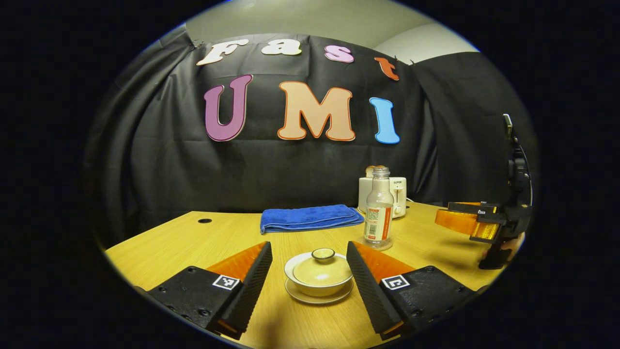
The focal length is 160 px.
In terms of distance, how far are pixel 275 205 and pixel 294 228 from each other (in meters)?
0.23

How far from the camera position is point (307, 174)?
2.095 ft

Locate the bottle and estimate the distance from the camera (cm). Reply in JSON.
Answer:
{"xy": [378, 213], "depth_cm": 27.0}

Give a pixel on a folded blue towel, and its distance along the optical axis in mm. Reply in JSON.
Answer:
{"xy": [310, 217], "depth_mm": 511}

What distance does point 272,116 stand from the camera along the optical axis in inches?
23.12

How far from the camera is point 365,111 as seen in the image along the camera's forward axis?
0.66m

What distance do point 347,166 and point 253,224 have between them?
1.528ft

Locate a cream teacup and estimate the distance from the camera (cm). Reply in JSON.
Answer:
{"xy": [318, 278], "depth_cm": 12.9}

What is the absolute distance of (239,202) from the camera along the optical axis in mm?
605

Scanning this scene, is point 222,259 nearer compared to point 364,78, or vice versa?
point 222,259

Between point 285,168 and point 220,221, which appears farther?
point 285,168

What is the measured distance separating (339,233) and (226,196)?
1.598 ft

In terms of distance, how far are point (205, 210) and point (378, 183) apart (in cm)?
68.7

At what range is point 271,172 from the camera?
61.4 centimetres

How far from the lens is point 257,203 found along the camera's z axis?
24.32 inches

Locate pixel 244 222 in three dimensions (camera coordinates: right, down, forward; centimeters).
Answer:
(-22.9, 18.2, 49.3)

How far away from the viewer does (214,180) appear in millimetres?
577

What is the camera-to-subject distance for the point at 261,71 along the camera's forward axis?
560mm

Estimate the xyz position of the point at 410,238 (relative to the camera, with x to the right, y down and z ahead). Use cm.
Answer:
(24.8, 17.2, 29.2)

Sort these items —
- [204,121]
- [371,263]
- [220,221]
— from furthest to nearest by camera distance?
[204,121]
[220,221]
[371,263]
